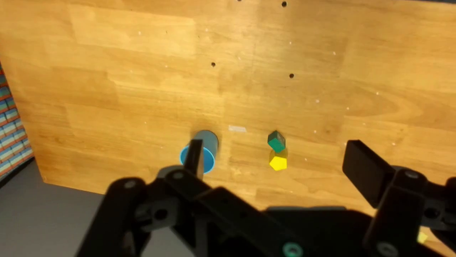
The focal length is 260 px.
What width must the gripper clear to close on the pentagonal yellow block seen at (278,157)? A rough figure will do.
~0.04 metres.
